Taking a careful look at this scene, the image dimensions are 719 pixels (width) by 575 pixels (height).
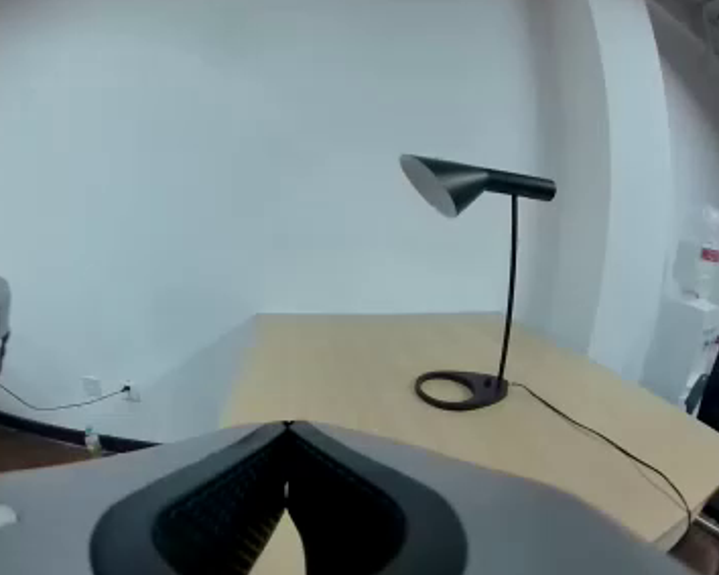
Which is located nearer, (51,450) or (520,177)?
(520,177)

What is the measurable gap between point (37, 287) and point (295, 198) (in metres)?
1.13

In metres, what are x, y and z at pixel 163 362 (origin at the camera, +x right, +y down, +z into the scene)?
(-0.739, 0.299, 1.006)

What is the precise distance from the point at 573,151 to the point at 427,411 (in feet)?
4.00

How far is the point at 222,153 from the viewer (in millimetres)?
903

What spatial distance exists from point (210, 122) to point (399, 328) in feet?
3.07

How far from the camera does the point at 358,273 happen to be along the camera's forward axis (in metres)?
1.08

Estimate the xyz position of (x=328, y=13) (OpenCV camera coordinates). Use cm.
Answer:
(-7.0, -97.7, 87.0)

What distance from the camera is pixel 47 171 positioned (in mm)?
751

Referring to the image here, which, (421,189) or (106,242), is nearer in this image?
(421,189)

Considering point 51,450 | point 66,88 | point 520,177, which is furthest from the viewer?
point 51,450

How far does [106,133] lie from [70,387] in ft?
3.56

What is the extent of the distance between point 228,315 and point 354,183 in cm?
64.3

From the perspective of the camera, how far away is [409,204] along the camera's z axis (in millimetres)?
1073

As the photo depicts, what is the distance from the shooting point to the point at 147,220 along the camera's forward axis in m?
0.89

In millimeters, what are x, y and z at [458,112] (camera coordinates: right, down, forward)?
(382, -635, 1044)

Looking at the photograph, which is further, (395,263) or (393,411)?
(395,263)

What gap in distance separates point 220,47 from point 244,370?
3.487 ft

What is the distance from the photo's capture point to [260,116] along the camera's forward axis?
905 mm

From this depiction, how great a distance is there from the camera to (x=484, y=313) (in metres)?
1.20

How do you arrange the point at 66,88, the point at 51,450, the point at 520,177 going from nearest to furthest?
1. the point at 520,177
2. the point at 66,88
3. the point at 51,450

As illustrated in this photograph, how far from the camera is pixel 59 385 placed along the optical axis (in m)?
0.93

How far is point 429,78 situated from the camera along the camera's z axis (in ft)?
3.27
